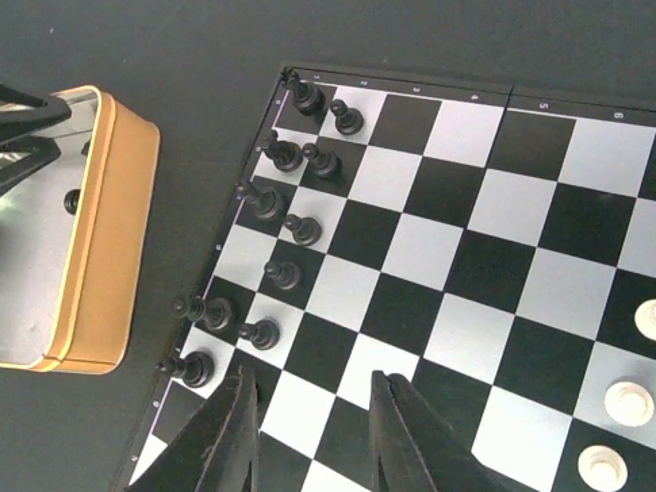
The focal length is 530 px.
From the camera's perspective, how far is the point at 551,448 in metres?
0.216

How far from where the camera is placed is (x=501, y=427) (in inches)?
8.85

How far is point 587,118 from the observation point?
0.243 meters

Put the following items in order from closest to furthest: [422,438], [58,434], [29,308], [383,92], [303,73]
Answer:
[422,438]
[383,92]
[303,73]
[58,434]
[29,308]

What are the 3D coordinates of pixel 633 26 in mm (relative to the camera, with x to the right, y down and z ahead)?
(150, -108, 260)

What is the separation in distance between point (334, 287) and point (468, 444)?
0.093 meters

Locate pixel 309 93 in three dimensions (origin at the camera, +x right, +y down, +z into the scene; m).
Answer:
(-0.011, -0.087, 0.298)

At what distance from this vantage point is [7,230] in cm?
41.3

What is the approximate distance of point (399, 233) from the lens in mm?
264

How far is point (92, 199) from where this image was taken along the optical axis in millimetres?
314

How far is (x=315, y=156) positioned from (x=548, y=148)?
111 mm

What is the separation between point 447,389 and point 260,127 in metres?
0.182

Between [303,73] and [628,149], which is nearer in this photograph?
[628,149]

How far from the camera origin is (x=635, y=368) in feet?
0.695

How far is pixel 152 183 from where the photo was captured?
1.184ft

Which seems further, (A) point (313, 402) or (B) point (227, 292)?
(B) point (227, 292)

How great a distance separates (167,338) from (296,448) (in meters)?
0.115

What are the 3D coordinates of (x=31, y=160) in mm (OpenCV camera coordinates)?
(-198, -57, 339)

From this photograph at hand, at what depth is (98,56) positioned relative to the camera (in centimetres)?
42.9

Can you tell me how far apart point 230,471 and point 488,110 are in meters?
0.232

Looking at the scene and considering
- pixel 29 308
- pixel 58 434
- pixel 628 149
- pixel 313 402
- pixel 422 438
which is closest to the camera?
pixel 422 438

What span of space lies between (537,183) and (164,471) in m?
0.222

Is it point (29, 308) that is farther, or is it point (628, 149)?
point (29, 308)
